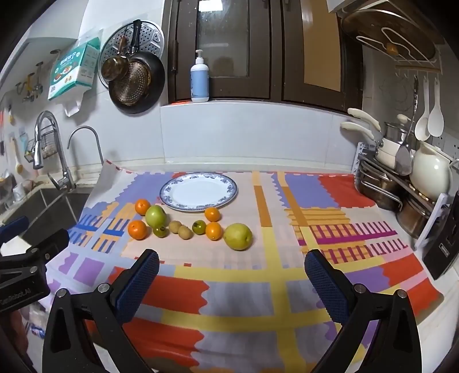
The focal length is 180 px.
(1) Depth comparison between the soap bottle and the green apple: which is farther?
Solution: Looks like the soap bottle.
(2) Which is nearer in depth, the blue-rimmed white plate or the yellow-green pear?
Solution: The yellow-green pear is in front.
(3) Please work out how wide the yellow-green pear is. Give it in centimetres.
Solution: Probably around 4.7 cm.
